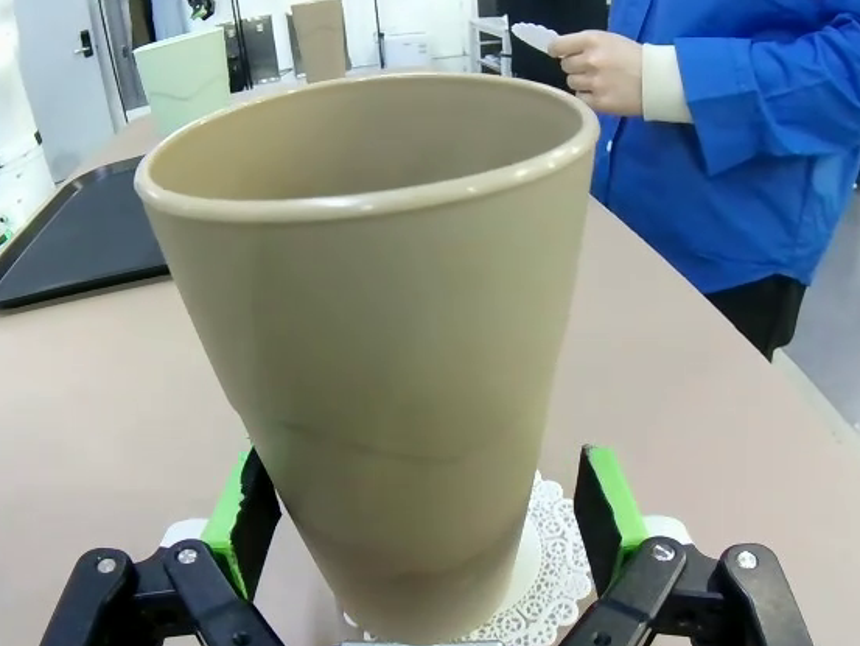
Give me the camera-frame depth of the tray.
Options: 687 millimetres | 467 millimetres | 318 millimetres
467 millimetres
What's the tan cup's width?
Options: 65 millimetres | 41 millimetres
65 millimetres
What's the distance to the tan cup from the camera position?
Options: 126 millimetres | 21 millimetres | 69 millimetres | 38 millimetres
69 millimetres
